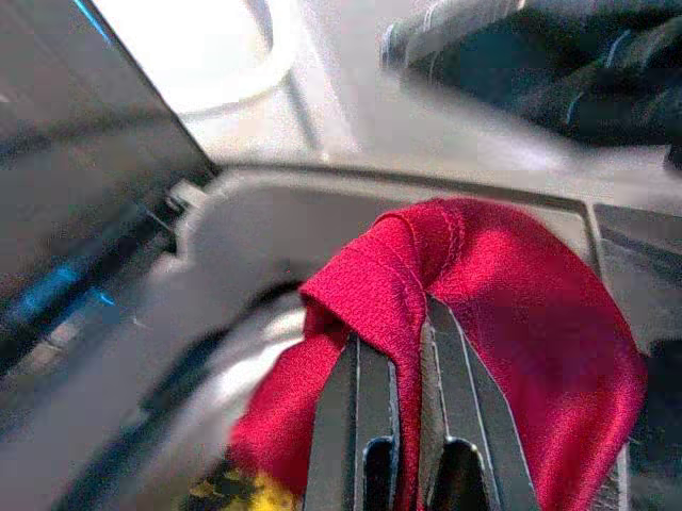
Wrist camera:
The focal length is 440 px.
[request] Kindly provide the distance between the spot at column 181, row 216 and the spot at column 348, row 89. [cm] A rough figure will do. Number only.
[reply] 40
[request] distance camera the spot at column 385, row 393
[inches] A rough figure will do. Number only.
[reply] 3
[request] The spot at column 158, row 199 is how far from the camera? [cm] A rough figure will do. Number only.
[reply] 32
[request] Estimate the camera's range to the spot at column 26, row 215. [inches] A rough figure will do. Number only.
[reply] 10
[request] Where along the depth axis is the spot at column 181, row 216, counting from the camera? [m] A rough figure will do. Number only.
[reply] 0.32
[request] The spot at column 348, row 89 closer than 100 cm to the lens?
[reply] Yes
